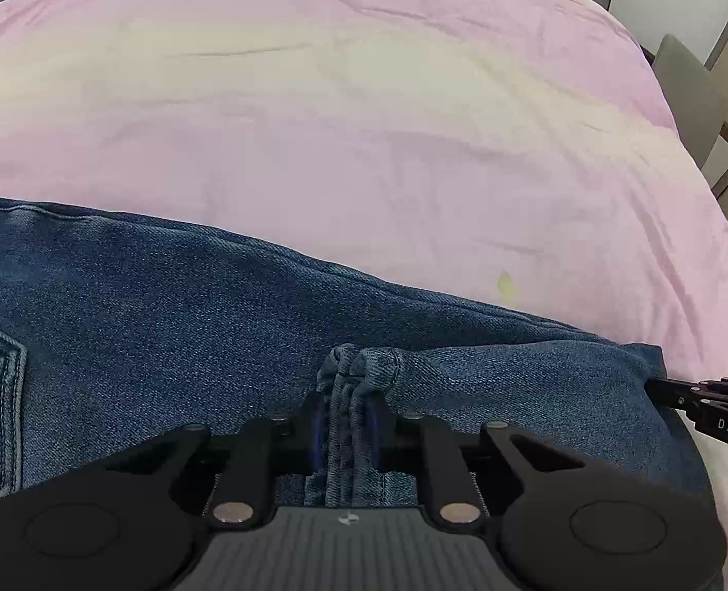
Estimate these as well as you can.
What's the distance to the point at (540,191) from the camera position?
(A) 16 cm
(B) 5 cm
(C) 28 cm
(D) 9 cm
(C) 28 cm
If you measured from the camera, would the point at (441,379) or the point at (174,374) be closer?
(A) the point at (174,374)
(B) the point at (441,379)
(A) the point at (174,374)
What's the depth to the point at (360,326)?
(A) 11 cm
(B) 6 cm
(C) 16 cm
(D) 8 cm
(C) 16 cm
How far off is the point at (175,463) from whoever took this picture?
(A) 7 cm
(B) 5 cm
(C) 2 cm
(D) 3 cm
(A) 7 cm
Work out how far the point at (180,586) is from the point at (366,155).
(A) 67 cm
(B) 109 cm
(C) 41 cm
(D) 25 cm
(D) 25 cm
